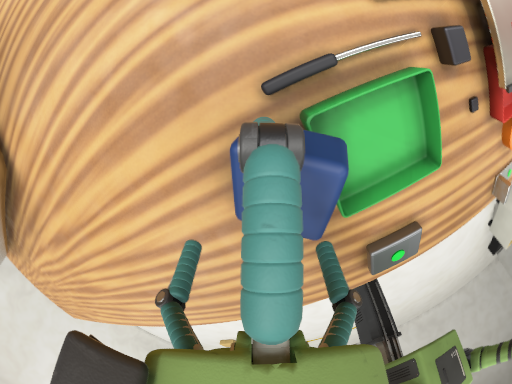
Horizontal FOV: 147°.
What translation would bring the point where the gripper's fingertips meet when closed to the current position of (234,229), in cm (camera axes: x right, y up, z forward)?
(-3.3, -3.6, 14.2)

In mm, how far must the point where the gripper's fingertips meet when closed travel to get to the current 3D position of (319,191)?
47

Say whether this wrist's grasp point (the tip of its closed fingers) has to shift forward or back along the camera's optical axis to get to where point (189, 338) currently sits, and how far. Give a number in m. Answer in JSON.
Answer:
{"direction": "back", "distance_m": 0.057}

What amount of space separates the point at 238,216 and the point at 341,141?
0.117m

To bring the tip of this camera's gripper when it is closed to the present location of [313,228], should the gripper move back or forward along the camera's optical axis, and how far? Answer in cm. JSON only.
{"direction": "forward", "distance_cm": 3.8}

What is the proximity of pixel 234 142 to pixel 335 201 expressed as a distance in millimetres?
88

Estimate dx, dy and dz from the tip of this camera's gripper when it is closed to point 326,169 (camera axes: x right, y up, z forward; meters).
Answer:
(0.044, 0.031, -0.004)

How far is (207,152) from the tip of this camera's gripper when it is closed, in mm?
116

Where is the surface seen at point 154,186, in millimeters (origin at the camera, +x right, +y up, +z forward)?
(-131, 7, 235)

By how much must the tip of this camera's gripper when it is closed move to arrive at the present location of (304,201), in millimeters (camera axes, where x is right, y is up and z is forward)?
(35, 9, 21)

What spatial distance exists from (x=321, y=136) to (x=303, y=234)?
3.50 inches

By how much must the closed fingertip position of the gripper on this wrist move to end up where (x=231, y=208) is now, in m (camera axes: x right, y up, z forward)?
(-0.034, -0.005, 0.122)

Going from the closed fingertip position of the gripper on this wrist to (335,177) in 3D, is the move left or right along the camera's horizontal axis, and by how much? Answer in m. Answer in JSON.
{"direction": "right", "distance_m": 0.051}

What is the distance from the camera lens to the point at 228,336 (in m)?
2.658

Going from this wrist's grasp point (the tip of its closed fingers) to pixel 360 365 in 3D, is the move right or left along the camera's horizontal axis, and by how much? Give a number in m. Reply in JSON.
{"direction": "right", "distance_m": 0.020}

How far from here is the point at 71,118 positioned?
0.575ft

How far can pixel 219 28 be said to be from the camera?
0.142 m

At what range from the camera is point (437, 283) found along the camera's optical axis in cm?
217.4

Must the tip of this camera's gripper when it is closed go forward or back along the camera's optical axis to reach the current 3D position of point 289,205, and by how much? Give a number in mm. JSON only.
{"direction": "back", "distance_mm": 90}

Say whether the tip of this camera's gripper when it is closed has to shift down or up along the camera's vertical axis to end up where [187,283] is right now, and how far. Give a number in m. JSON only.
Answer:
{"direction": "down", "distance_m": 0.041}
